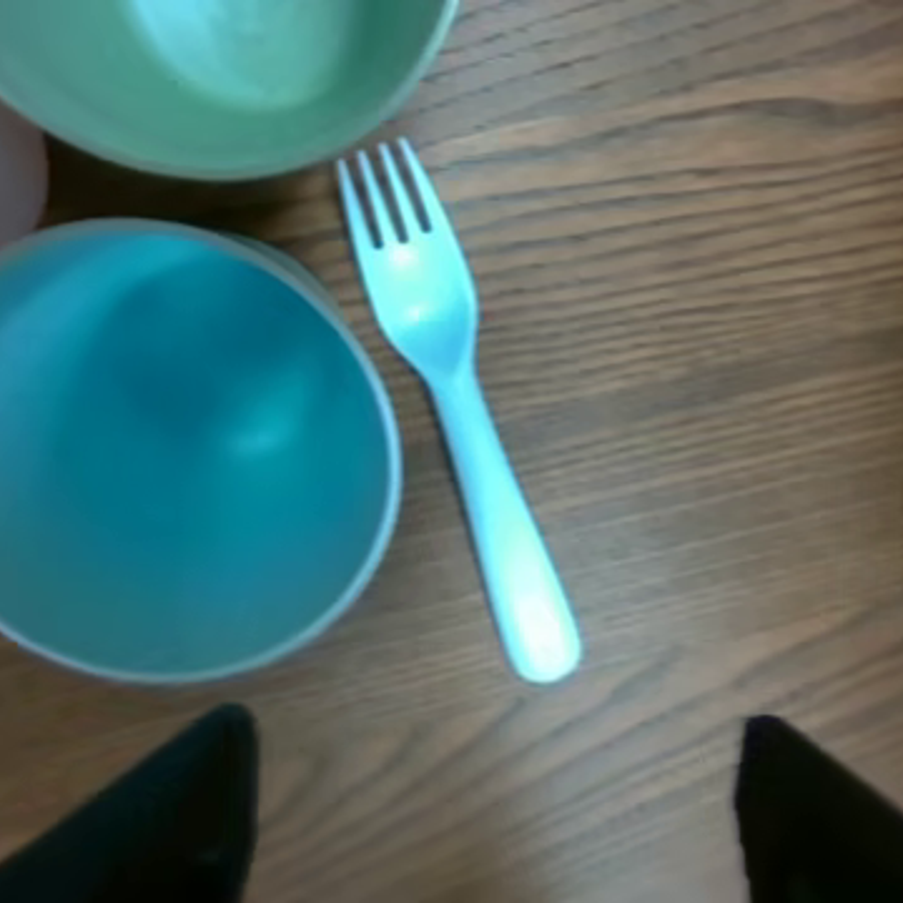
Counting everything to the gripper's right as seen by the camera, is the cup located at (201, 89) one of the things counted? No
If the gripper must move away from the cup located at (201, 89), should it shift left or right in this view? Right
